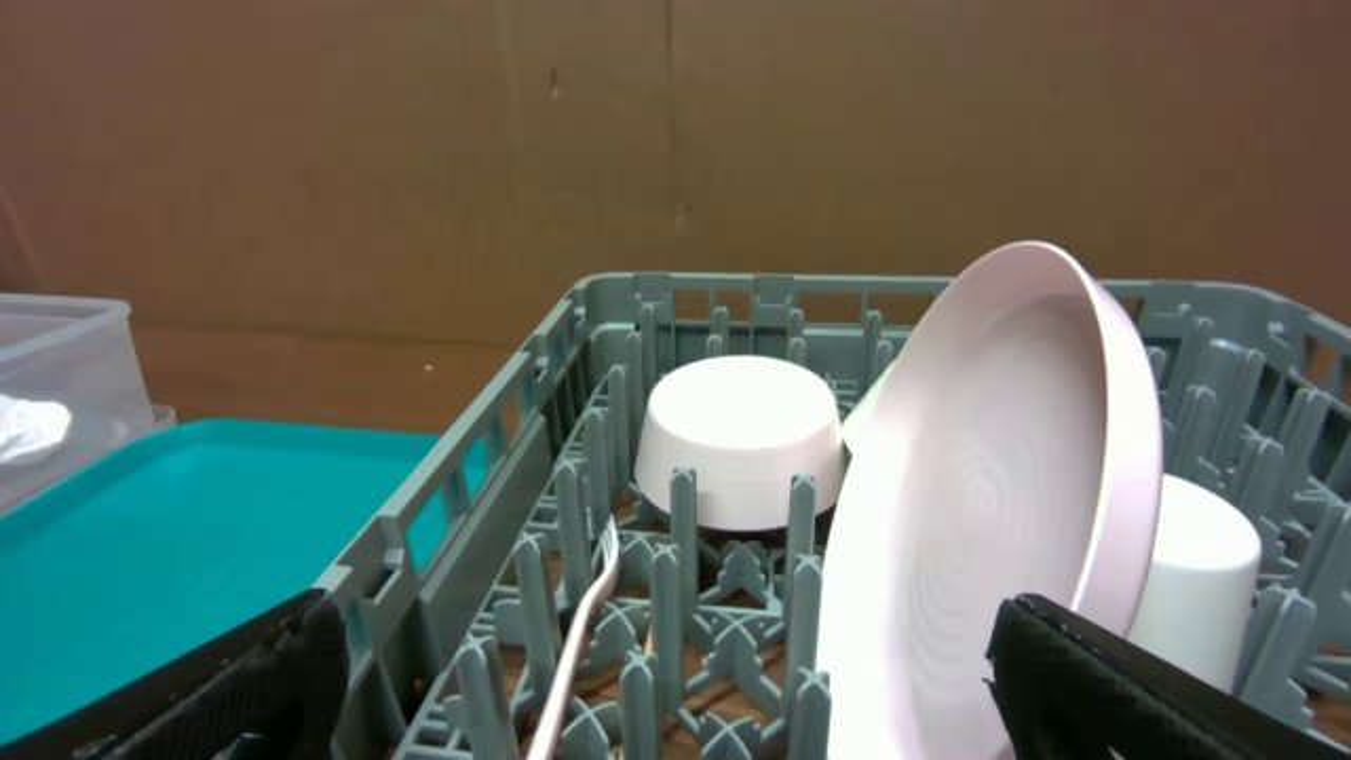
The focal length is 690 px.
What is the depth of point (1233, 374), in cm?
45.6
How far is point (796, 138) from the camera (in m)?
0.544
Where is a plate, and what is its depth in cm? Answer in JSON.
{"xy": [993, 505], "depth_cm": 24.2}
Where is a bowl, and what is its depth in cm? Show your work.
Position in the image: (737, 433)
Endpoints: (640, 443), (841, 443)
Span in pixels = 841 - 640 = 201 px
Real span ≈ 10.1 cm
Depth = focal length * real span / span in pixels = 690 * 10.1 / 201 = 34.7 cm
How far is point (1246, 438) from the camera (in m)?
0.417
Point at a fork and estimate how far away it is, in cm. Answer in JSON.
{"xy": [573, 653], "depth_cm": 28.2}
